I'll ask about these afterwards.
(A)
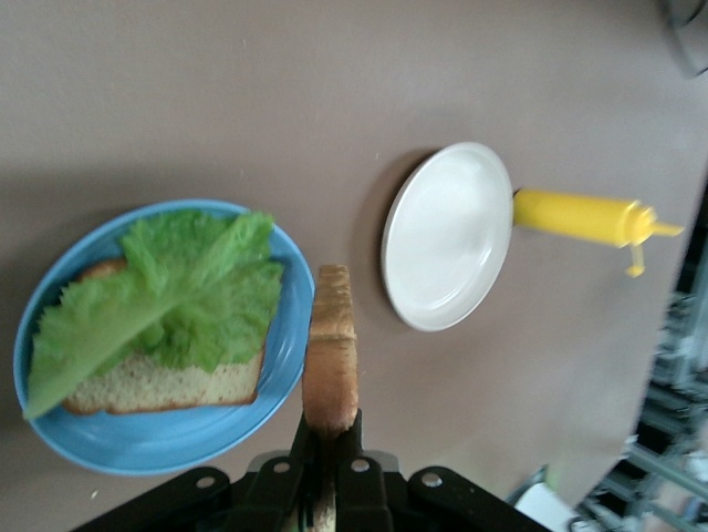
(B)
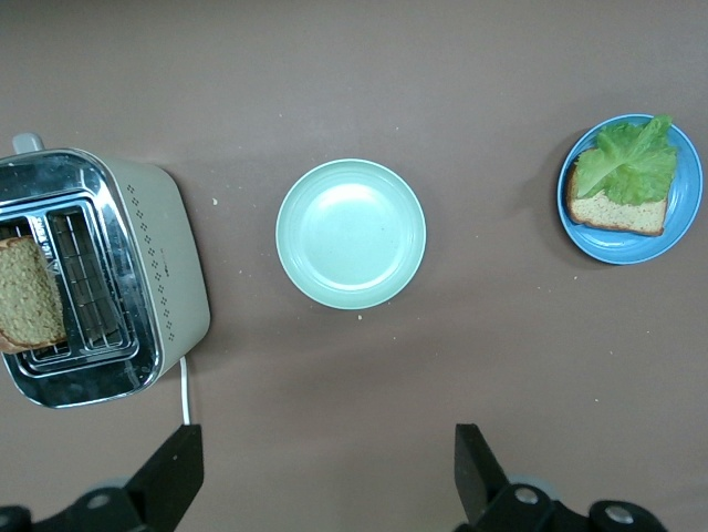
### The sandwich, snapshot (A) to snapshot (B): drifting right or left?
Right

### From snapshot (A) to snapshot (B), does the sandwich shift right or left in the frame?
Right

